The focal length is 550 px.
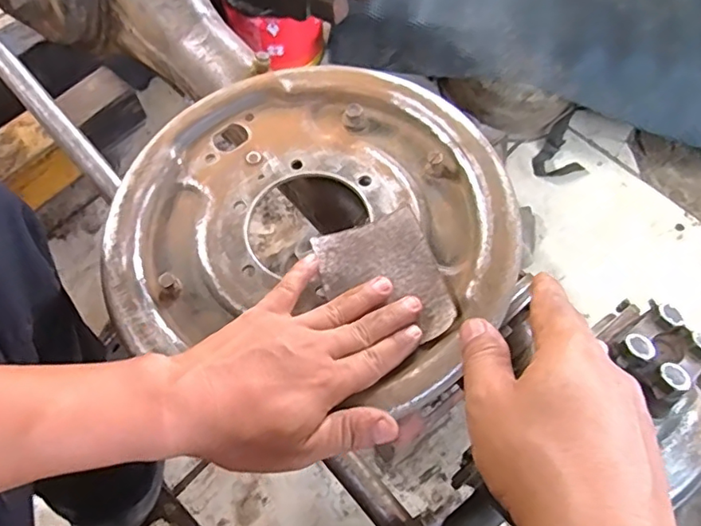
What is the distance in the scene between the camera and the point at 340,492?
2.243ft

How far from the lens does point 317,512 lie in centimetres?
67.4

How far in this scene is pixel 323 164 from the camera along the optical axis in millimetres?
441

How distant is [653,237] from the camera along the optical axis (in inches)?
31.89

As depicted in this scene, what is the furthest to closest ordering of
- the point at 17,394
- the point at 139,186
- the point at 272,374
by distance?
the point at 139,186 → the point at 272,374 → the point at 17,394

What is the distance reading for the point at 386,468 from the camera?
27.30 inches

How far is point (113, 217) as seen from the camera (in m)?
0.419

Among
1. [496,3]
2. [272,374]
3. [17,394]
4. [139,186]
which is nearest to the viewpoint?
[17,394]

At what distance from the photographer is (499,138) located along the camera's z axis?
33.81 inches

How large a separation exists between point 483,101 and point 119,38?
0.513 metres

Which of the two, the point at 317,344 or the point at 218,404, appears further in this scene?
the point at 317,344

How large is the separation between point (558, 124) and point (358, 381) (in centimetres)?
66.5

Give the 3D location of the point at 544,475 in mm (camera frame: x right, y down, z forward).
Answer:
(68, 75, 195)

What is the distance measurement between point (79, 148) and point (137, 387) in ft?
0.847

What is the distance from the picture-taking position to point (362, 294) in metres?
0.372

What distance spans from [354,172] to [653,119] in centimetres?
56.5

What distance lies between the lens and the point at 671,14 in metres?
0.826

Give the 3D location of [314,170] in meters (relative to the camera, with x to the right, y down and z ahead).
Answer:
(-0.029, -0.073, 0.440)

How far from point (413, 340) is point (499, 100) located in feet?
1.858

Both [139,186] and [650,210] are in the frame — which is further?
[650,210]

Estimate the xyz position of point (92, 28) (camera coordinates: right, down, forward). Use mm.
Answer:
(-273, -249, 587)

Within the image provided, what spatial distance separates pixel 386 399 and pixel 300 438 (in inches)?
2.69

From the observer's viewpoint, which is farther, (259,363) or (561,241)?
(561,241)
